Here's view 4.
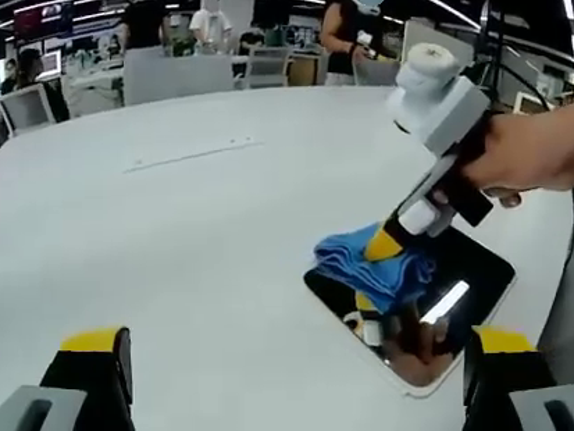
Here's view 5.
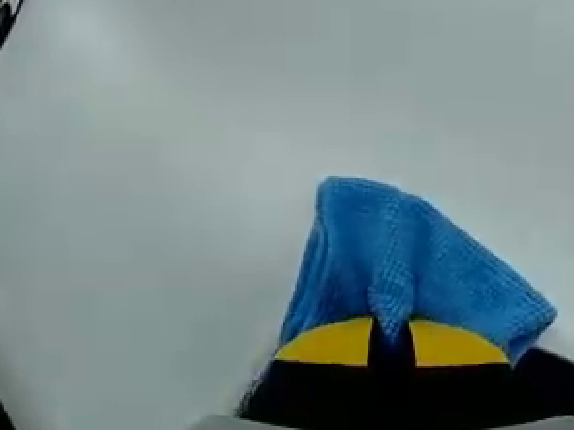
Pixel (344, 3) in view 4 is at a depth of 150.7 cm.
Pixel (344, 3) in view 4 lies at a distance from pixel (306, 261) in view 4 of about 187.2 cm.
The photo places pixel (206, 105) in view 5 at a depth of 20.0 cm.
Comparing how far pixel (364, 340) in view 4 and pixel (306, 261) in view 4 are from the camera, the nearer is pixel (364, 340) in view 4.
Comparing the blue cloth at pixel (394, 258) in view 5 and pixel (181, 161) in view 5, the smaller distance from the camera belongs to the blue cloth at pixel (394, 258) in view 5.
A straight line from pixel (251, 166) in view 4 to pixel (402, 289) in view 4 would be 36.8 cm long.
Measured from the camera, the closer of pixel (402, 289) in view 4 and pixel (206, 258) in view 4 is pixel (402, 289) in view 4.
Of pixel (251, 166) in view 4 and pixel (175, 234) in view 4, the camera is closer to pixel (175, 234) in view 4.
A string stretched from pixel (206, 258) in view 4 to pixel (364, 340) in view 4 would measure 18.9 cm.
